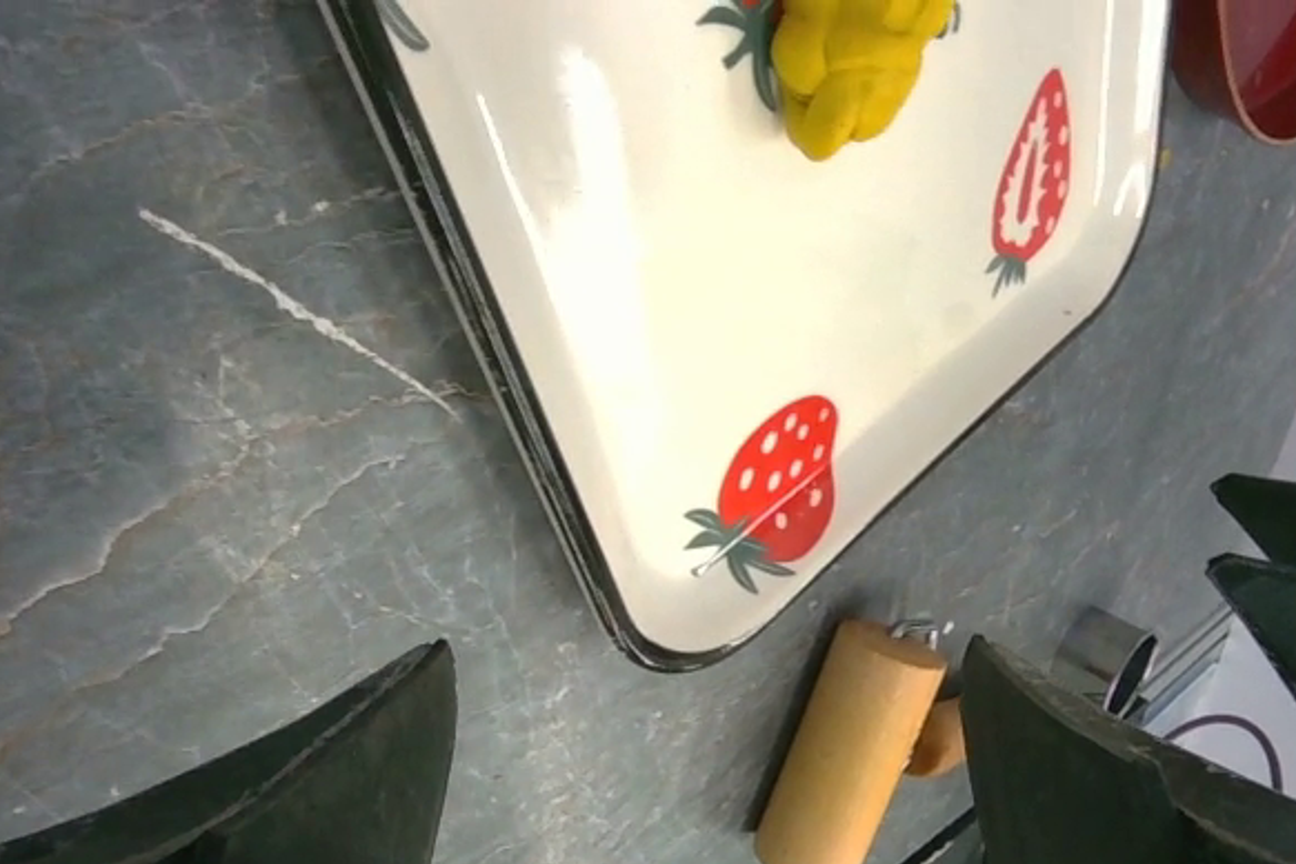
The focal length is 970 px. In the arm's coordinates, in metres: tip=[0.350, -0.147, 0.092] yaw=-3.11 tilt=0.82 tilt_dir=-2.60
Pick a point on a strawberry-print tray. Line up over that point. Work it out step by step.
Strawberry-print tray: at (756, 316)
Going straight down, the gripper lands at: (437, 481)
Error right in the image ~ 0.093 m
Error up in the image ~ 0.017 m
Image right, in the arm's axes = (cos(yaw), sin(yaw)) = (cos(-3.11), sin(-3.11)) = (-1.000, -0.032)
Image up, in the arm's axes = (-sin(yaw), cos(yaw)) = (0.032, -1.000)
Move = error right * image right + error up * image up = 0.093 * (-1.000, -0.032) + 0.017 * (0.032, -1.000) = (-0.092, -0.020) m
Target = tip + move = (0.350, -0.147) + (-0.092, -0.020) = (0.258, -0.167) m
Distance to move = sqrt((-0.092)**2 + (-0.020)**2) = 0.094 m
Lined up before moving (within 0.02 m)? 0.094 >= 0.02, so no
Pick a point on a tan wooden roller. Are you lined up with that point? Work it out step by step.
Tan wooden roller: at (881, 678)
Going straight down, the gripper lands at: (437, 481)
Error right in the image ~ 0.137 m
Error up in the image ~ -0.112 m
Image right, in the arm's axes = (cos(yaw), sin(yaw)) = (cos(-3.11), sin(-3.11)) = (-1.000, -0.032)
Image up, in the arm's axes = (-sin(yaw), cos(yaw)) = (0.032, -1.000)
Move = error right * image right + error up * image up = 0.137 * (-1.000, -0.032) + (-0.112) * (0.032, -1.000) = (-0.141, 0.108) m
Target = tip + move = (0.350, -0.147) + (-0.141, 0.108) = (0.209, -0.039) m
Distance to move = sqrt((-0.141)**2 + 0.108**2) = 0.178 m
Lined up (within 0.02 m)? 0.178 >= 0.02, so no
